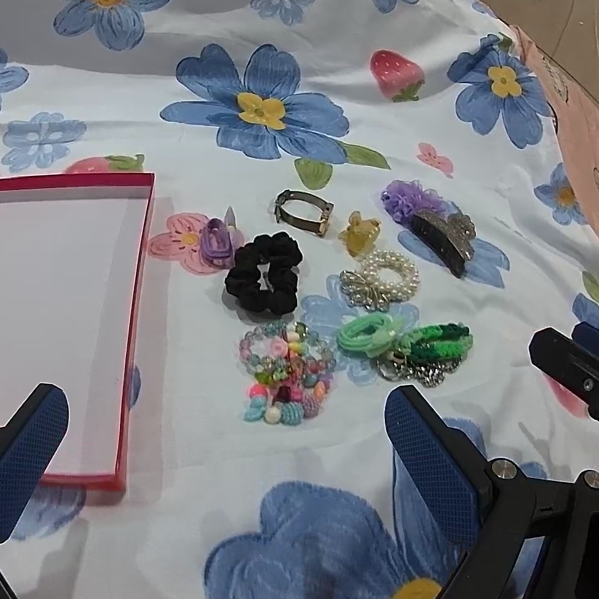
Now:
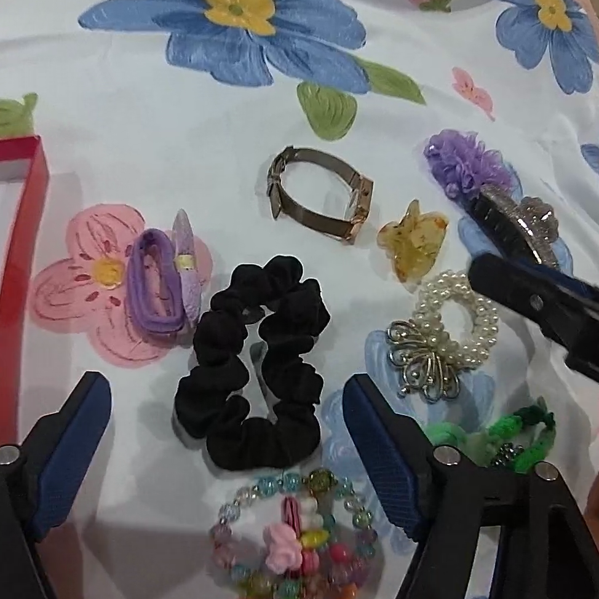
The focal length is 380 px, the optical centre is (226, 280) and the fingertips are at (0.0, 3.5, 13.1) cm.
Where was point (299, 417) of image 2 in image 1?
[285, 289]
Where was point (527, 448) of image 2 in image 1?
[448, 346]
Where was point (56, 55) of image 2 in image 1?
[149, 134]
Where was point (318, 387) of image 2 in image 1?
[295, 280]
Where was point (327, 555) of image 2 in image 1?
[305, 365]
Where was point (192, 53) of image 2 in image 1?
[232, 140]
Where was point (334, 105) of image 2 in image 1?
[317, 169]
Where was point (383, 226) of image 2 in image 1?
[342, 231]
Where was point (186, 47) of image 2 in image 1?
[228, 136]
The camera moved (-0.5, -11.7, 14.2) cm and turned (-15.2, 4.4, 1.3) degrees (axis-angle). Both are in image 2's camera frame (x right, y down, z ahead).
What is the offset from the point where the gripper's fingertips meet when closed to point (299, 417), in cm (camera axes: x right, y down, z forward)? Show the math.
Match in image 1: (285, 289)
Lens distortion: small
With the camera's turn undone = (285, 289) rotated by (15.2, -4.4, -1.3) degrees = (256, 186)
Disparity in y = 186 − 417 = -231 px
Pixels from centre = 186 − 280 = -94 px
Depth = (focal length × move down − pixels from centre × move ahead) / disparity = (380 × (-11.7) − (-94) × 14.2) / (-231) = (-4446 − (-1334.8)) / (-231) = -3111.2 / (-231) = 13.5 cm
Right of the camera ≈ 2.8 cm
Down from the camera ≈ 5.2 cm
From the fingertips = (right, down, depth) − fingertips = (2.8, 5.2, 13.5) − (0.0, 3.5, 13.1) = (2.8, 1.7, 0.4) cm
Is that point where the fingertips would close? maybe
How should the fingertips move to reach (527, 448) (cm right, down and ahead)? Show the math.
Match in image 1: (448, 346)
Lens distortion: too large to triangulate
Estimated depth ≈ 14.5 cm
Right of the camera ≈ 16.7 cm
Down from the camera ≈ 9.4 cm
From the fingertips = (right, down, depth) − fingertips = (16.7, 9.4, 14.5) − (0.0, 3.5, 13.1) = (16.7, 5.9, 1.4) cm
Is that point where the fingertips would close? no
